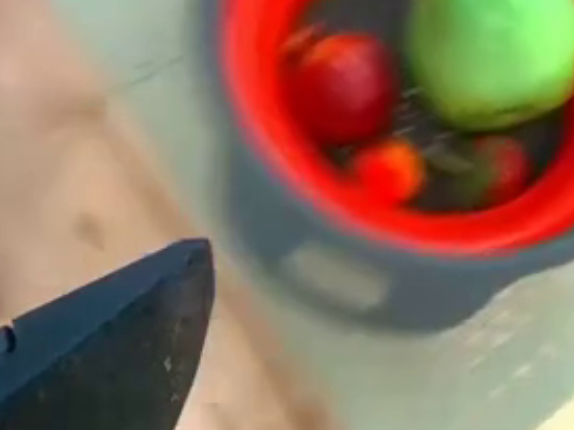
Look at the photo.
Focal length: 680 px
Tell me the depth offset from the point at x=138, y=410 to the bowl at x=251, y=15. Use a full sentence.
Subtracting the depth of the point at x=138, y=410 from that of the bowl at x=251, y=15 gives 0.187 m.

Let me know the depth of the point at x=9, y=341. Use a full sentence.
Measured from the camera, the point at x=9, y=341 is 0.078 m away.

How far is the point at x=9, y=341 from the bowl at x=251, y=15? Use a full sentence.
Measured point to point, the point at x=9, y=341 and the bowl at x=251, y=15 are 0.219 m apart.

